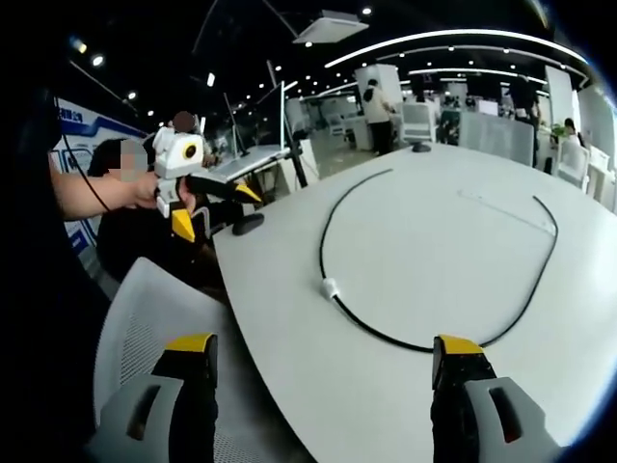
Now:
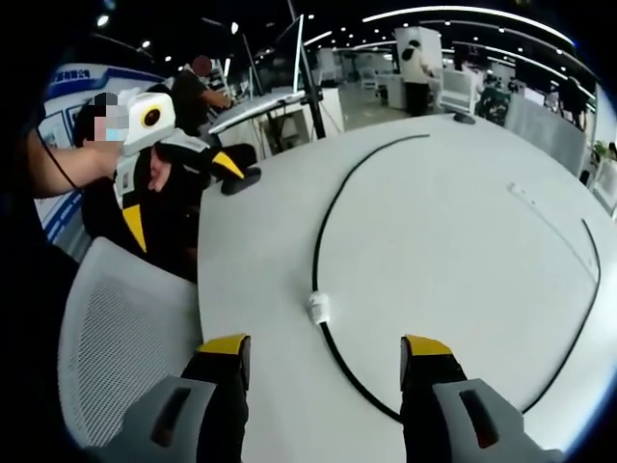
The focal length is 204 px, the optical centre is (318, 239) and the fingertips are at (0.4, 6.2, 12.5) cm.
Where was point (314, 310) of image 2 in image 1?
[327, 290]
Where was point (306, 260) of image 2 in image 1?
[314, 264]
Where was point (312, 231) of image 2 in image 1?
[315, 247]
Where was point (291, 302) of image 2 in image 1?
[309, 290]
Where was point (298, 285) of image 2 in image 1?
[311, 278]
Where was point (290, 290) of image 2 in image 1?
[306, 283]
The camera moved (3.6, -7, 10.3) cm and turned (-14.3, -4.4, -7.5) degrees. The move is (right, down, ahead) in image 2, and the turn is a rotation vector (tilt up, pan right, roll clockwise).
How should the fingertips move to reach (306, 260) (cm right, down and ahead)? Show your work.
Same point in image 1: (314, 264)
Lens distortion: small
Corrected for the turn = (314, 264) rotated by (14.3, 4.4, 7.5) degrees = (330, 213)
Parallax in y = 213 - 260 = -47 px
Pixels from centre = 213 - 239 = -26 px
Depth = (focal length * move down - pixels from centre * move ahead) / parallax = (204 * (-7) - (-26) * 10.3) / (-47) = (-1428 - (-267.8)) / (-47) = -1160.2 / (-47) = 24.7 cm
Right of the camera = (x - centre x) * depth / focal length = (306 - 318) * 24.7 / 204 = -1.5 cm
Down from the camera = (y - centre y) * depth / focal length = (260 - 239) * 24.7 / 204 = 2.5 cm
Offset = (right, down, depth) - fingertips = (-1.5, 2.5, 24.7) - (0.4, 6.2, 12.5) = (-1.9, -3.7, 12.2) cm
Between the fingers? no
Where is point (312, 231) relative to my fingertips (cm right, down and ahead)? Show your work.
Same point in image 1: (315, 247)
Lens distortion: small
Corrected for the turn = (315, 247) rotated by (14.3, 4.4, 7.5) degrees = (333, 196)
Parallax in y = 196 - 231 = -35 px
Pixels from centre = 196 - 239 = -43 px
Depth = (focal length * move down - pixels from centre * move ahead) / parallax = (204 * (-7) - (-43) * 10.3) / (-35) = (-1428 - (-442.9)) / (-35) = -985.1 / (-35) = 28.1 cm
Right of the camera ≈ -0.7 cm
Down from the camera ≈ -1.2 cm
Offset = (right, down, depth) - fingertips = (-0.7, -1.2, 28.1) - (0.4, 6.2, 12.5) = (-1.1, -7.4, 15.6) cm
Between the fingers? no
